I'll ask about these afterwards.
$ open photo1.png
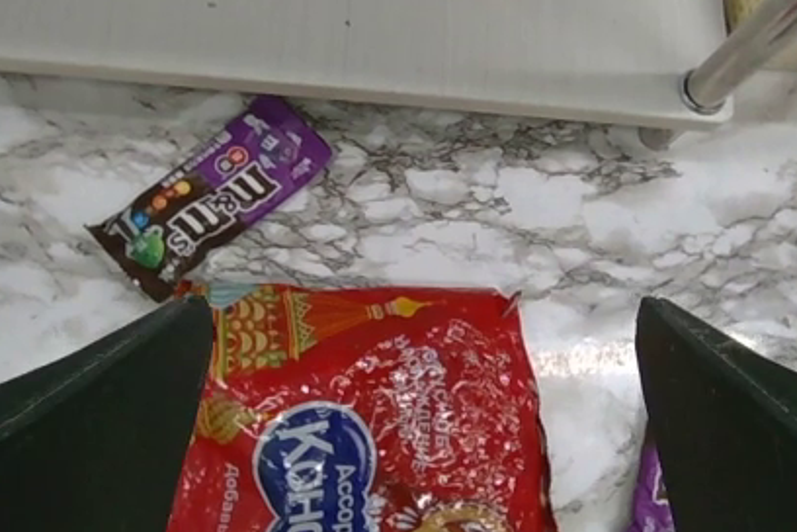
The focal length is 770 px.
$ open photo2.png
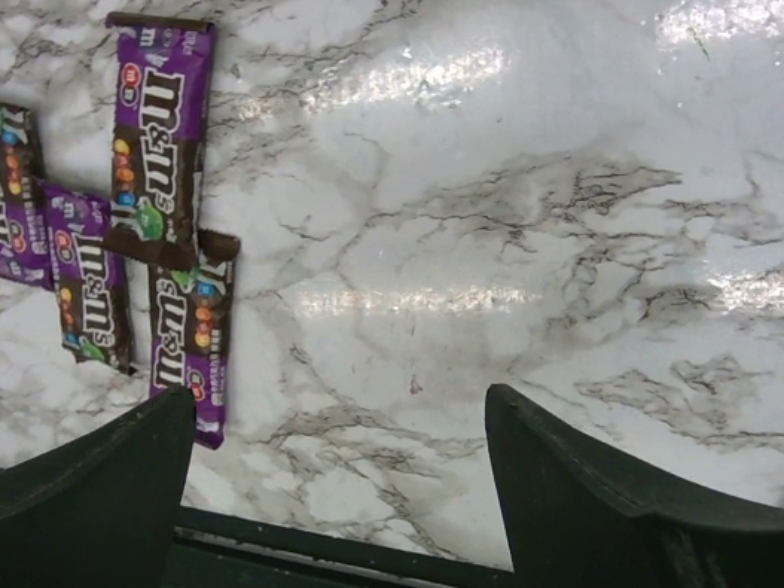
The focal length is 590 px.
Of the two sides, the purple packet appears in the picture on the left.
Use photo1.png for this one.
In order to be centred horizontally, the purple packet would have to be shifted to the right.
